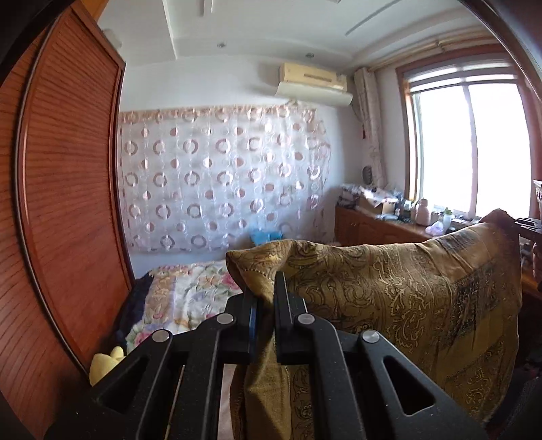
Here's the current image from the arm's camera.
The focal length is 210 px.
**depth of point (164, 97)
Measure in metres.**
1.600

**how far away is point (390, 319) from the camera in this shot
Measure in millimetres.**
130

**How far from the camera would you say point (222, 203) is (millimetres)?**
2008

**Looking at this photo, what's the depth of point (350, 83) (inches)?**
76.4

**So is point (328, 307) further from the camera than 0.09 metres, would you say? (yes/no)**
Yes

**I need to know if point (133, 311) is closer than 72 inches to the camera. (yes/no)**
Yes

